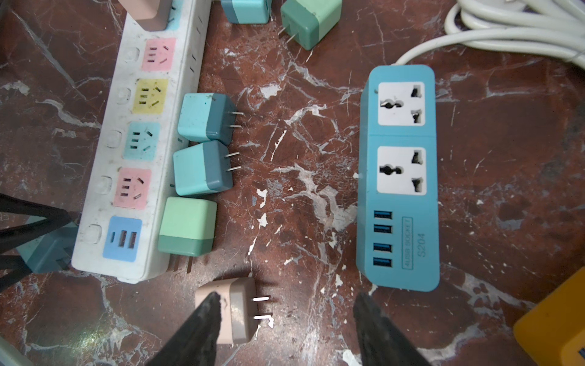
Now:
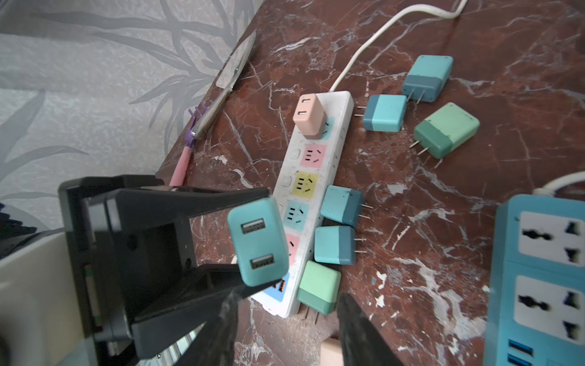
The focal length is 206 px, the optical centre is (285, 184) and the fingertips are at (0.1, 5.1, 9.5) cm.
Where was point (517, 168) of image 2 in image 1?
[375, 53]
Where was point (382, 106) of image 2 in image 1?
out of view
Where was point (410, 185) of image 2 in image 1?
[283, 84]
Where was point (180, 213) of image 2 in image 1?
out of view
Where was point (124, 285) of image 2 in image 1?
out of view
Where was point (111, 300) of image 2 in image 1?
out of view
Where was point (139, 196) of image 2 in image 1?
out of view
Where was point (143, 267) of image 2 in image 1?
out of view
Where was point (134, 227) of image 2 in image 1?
out of view
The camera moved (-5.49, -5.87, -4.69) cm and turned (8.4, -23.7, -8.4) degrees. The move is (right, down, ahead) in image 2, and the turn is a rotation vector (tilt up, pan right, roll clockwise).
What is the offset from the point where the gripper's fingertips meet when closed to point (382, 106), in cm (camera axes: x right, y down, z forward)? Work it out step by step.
Same point in image 1: out of view, so can't triangulate
Depth by eye ≈ 27.3 cm
Right of the camera ≈ 12.9 cm
Down from the camera ≈ -9.6 cm
From the fingertips = (right, down, depth) − fingertips = (12.9, -9.6, 27.3) − (0.1, 5.1, 9.5) = (12.8, -14.7, 17.8) cm
If I closed now, would that point be between the fingertips? no
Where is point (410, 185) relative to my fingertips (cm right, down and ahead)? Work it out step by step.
Same point in image 1: (283, 84)
Lens distortion: small, but non-square pixels can throw off triangulation
Depth by eye ≈ 25.2 cm
Right of the camera = (x − centre x) × depth ÷ focal length = (410 − 285) × 25.2 ÷ 206 = 15.3 cm
Down from the camera = (y − centre y) × depth ÷ focal length = (185 − 184) × 25.2 ÷ 206 = 0.1 cm
From the fingertips = (right, down, depth) − fingertips = (15.3, 0.1, 25.2) − (0.1, 5.1, 9.5) = (15.2, -5.0, 15.7) cm
If I closed now, would that point be between the fingertips? no
